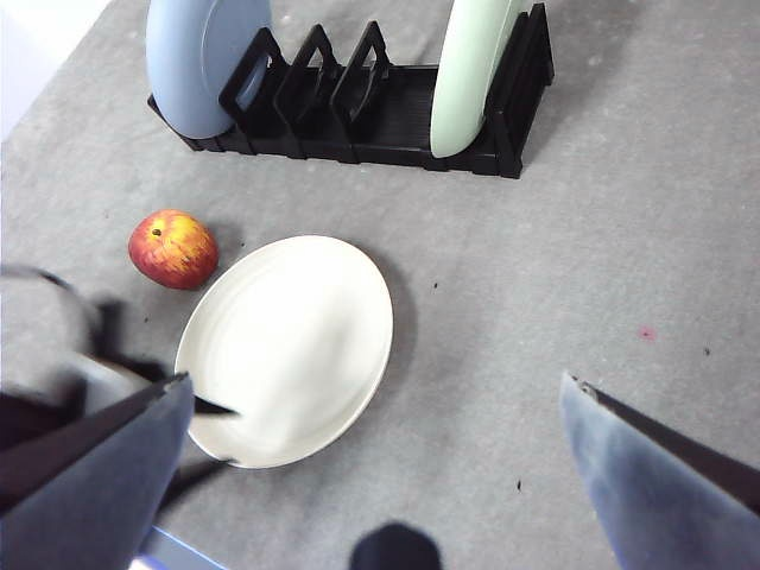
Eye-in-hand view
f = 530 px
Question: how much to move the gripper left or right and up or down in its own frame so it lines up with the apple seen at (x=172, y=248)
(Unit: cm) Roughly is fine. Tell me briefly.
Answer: Go 20 cm to the left and 7 cm down.

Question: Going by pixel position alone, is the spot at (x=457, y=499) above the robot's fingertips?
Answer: No.

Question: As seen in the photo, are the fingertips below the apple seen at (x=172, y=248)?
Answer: Yes.

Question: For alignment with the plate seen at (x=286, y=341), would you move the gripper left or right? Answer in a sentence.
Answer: To line up with the plate seen at (x=286, y=341), the gripper must shift left.

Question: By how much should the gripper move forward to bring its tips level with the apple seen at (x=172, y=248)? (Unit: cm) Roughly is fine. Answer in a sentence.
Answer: Depth-wise, along the approach, the apple seen at (x=172, y=248) lies in front of the fingers by 35 cm.

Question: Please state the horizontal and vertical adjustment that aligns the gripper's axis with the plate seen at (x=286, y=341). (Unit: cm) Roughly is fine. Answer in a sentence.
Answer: The gripper should go 9 cm to the left and 14 cm down.

